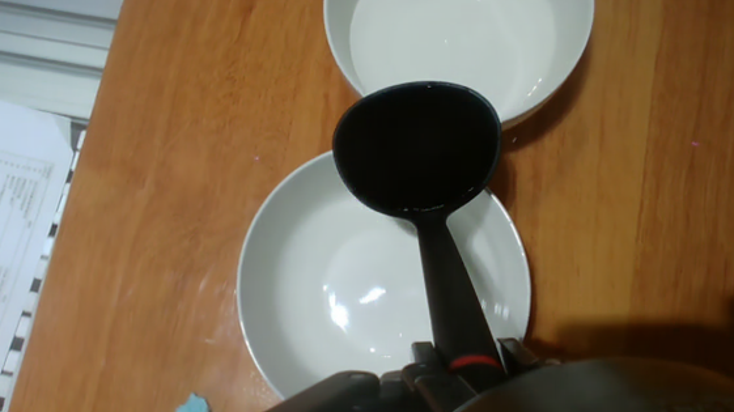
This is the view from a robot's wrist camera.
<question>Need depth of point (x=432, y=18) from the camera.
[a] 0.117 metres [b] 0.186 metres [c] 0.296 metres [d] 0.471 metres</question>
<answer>d</answer>
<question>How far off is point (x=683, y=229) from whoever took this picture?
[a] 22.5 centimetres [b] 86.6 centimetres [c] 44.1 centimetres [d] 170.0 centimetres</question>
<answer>c</answer>
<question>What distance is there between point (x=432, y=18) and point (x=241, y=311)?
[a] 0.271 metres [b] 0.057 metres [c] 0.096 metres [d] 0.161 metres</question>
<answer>a</answer>
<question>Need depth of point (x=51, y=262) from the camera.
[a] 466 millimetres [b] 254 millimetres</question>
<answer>a</answer>
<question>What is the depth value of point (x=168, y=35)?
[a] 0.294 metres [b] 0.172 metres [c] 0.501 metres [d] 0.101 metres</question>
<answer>c</answer>
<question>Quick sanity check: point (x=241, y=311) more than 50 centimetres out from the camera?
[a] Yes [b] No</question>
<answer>b</answer>
